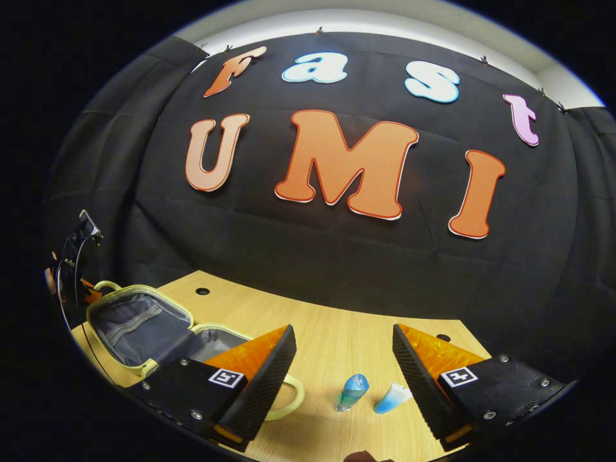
Seen from the camera, which is farther off, the surface at (391, 194) or the small blue bottle seen at (350, 389)?
the surface at (391, 194)
Work out how far the small blue bottle seen at (350, 389) is from the surface at (340, 135). A rough figure will do.
about 660 mm
What is the depth value of the surface at (444, 142)? A rough figure will do.
about 457 mm
what depth is the surface at (240, 129) at
A rough figure will do.
about 597 mm
Which one is more in the foreground, the surface at (434, 245) or the surface at (364, 279)?
the surface at (434, 245)
What is the depth value of the surface at (340, 135)? A rough figure will do.
about 526 mm
the depth at the surface at (352, 133)? A rough figure will do.
about 521 mm
